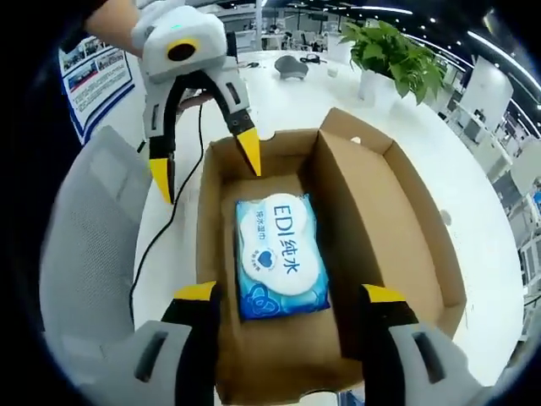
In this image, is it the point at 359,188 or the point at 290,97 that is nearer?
the point at 359,188

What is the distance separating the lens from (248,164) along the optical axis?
0.169 m

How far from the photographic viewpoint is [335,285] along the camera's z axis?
0.199 meters

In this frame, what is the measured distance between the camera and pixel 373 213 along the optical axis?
0.553 feet

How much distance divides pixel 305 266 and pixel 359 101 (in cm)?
59.2

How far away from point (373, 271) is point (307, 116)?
1.293 feet

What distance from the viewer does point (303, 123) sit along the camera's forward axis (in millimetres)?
387

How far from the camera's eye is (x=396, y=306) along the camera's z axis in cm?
6.7

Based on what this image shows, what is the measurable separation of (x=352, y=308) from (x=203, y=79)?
285 millimetres

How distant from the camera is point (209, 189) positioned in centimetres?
19.4

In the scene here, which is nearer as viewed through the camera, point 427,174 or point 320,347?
point 320,347

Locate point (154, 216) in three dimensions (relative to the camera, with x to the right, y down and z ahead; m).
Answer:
(-0.225, 0.017, 0.248)

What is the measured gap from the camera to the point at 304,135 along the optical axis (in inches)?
9.03

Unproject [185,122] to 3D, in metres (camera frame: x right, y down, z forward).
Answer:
(-0.273, -0.233, 0.398)

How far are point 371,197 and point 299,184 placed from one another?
126 millimetres

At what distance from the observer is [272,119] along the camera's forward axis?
0.392m

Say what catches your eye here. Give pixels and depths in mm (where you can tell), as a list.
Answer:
- grey chair [84, 237]
- potted plant [393, 51]
- open cardboard shoe box [216, 228]: 206 mm
- black cable [161, 228]

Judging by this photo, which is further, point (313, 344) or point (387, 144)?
point (387, 144)
